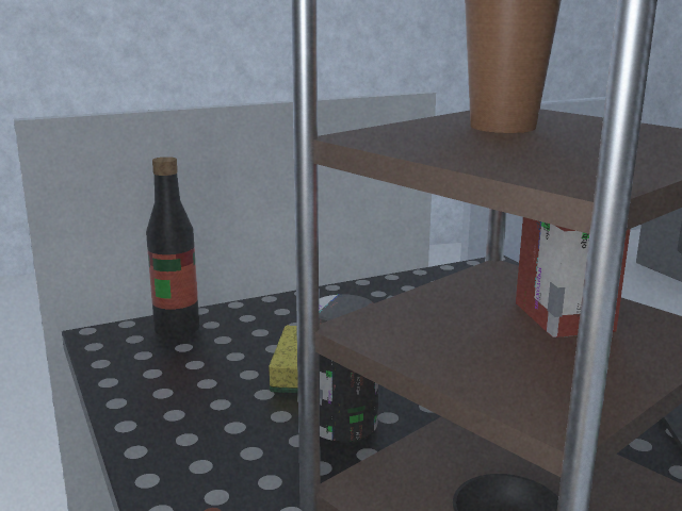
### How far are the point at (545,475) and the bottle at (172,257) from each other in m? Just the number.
0.524

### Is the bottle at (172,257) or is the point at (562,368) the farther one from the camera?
bottle at (172,257)

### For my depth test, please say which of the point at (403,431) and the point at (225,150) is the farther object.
point at (225,150)

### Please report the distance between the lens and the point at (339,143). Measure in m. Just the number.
0.561

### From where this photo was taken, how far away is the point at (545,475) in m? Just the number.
0.705

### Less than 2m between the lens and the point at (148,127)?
Yep

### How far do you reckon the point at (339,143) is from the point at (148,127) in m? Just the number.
0.763

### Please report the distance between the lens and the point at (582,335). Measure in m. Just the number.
0.428

